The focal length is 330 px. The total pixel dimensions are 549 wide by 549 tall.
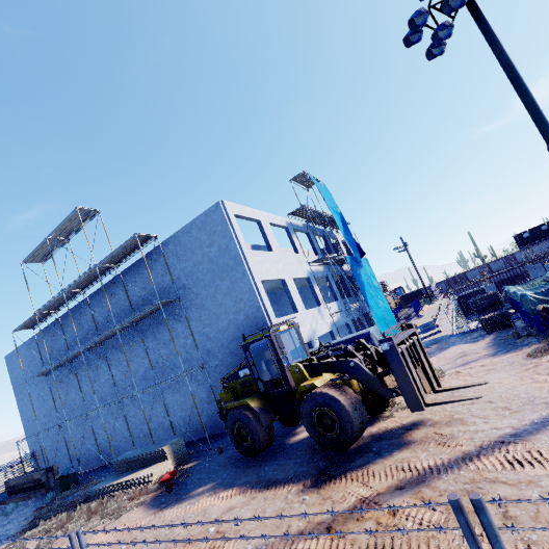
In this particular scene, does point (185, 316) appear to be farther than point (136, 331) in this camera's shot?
No

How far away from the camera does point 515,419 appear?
8.18 metres

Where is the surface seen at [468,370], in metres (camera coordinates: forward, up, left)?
(13.20, -3.82, -7.57)

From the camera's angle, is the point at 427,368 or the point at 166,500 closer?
the point at 427,368

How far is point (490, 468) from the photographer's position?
21.2 feet

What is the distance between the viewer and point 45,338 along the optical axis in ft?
86.7

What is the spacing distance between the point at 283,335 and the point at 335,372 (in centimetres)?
668

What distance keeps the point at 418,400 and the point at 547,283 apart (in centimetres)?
1078

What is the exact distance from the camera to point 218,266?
710 inches

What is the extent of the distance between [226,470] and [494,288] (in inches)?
1352

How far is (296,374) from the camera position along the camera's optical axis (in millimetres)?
11364

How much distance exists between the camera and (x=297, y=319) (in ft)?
63.3

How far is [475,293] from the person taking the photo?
203 ft

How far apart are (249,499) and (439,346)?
14672 mm

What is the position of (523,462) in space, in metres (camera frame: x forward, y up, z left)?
(6.23, -3.52, -4.63)

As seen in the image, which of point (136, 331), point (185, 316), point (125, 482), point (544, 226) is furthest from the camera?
point (544, 226)

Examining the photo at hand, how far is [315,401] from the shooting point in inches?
394

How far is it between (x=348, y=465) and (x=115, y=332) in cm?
1679

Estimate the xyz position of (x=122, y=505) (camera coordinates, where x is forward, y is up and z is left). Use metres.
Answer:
(12.16, -8.97, 5.91)

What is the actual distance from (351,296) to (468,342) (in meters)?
13.2

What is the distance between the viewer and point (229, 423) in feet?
41.9

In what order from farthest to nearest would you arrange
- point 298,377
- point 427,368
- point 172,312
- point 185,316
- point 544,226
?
point 544,226, point 172,312, point 185,316, point 298,377, point 427,368

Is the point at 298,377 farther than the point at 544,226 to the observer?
No
